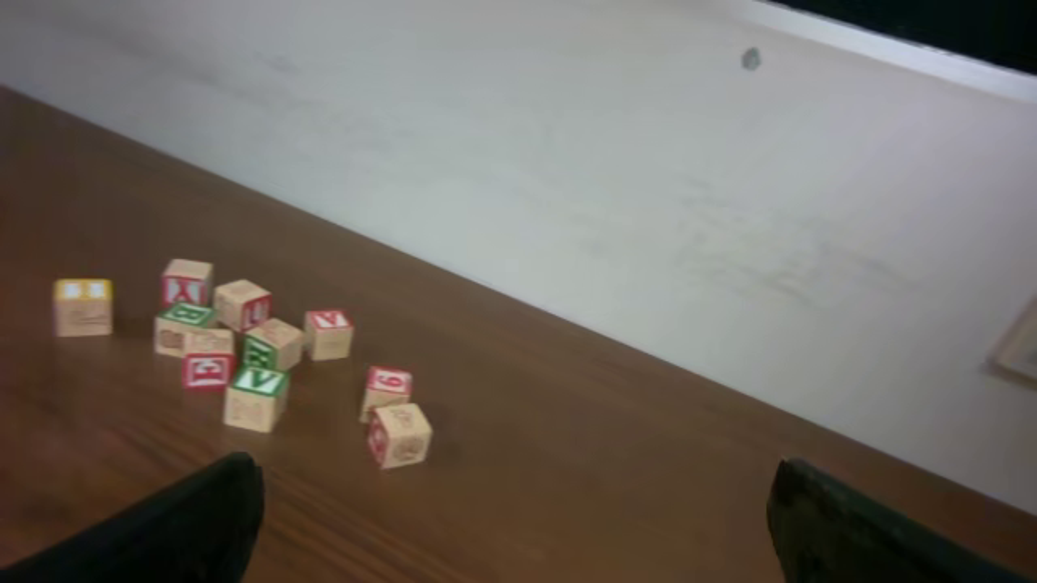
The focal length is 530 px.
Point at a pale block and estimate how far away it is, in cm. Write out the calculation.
Position in the image: (401, 429)
Endpoints: (393, 405), (405, 463)
Size in pixels = √((405 − 393)² + (463 − 405)²) = 59 px
Real size ≈ 4.0 cm
Depth = focal length × real size / size in pixels = 530 × 4.0 / 59 = 35.9 cm
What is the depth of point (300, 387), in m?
0.398
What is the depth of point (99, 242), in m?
0.496
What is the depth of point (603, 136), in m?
0.584
